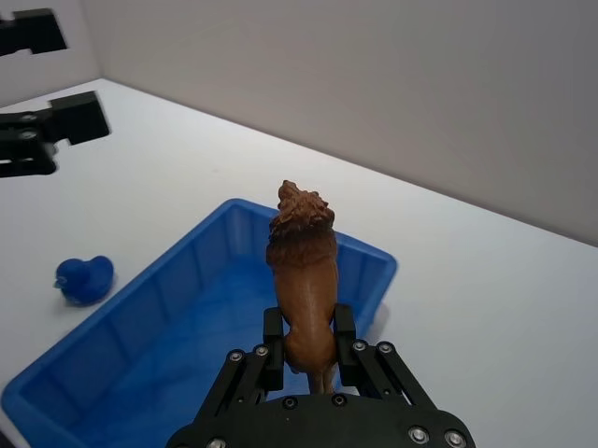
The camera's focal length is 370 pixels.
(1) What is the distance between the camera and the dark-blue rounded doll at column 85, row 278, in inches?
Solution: 13.5 inches.
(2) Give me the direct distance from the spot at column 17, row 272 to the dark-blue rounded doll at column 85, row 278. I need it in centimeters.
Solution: approx 11.6 centimeters
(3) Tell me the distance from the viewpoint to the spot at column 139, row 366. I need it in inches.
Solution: 12.1 inches, roughly.
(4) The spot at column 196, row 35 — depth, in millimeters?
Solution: I'd estimate 623 millimeters.
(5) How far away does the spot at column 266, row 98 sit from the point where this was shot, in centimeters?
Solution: Depth: 61.8 centimeters.
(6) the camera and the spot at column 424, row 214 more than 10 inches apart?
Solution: yep
